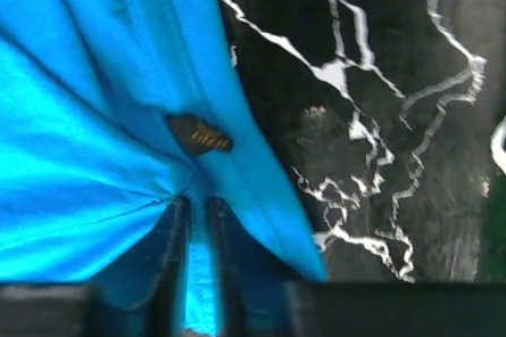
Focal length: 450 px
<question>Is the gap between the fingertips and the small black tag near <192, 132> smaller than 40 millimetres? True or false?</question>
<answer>True</answer>
